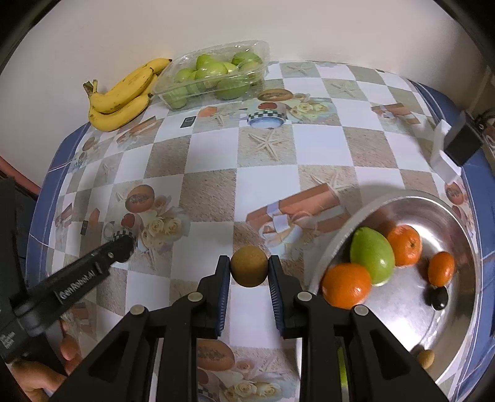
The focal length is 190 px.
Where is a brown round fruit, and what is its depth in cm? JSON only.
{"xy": [248, 261], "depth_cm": 11.0}
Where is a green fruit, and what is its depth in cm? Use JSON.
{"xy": [372, 251], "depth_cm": 12.2}
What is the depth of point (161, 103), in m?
0.301
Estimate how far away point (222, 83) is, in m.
0.225
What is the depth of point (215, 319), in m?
0.067
